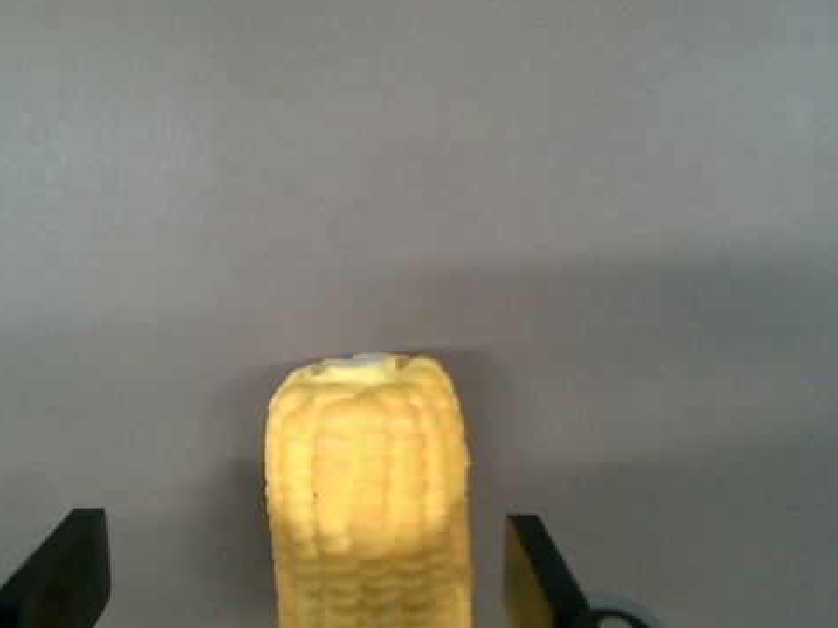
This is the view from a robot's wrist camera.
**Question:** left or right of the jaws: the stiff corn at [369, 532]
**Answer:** My answer: right.

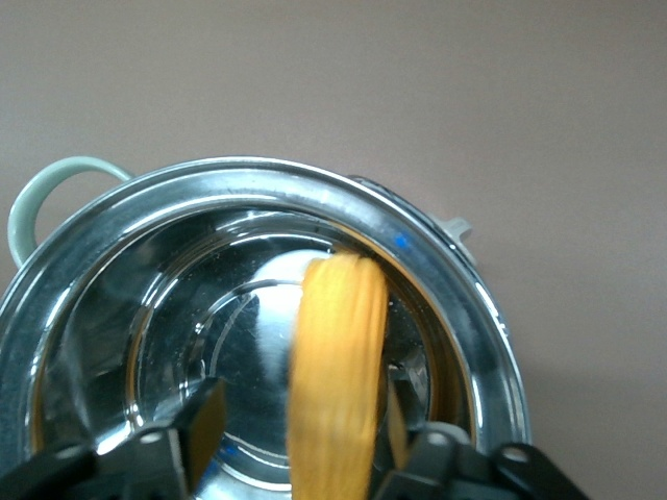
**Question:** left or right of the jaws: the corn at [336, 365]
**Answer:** My answer: right.

